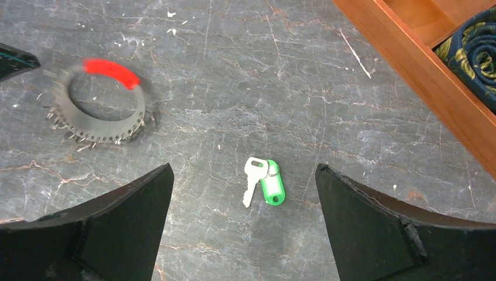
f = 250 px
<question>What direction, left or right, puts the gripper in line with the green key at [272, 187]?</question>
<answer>Right.</answer>
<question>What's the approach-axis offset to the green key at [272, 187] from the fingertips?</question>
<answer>49 mm.</answer>
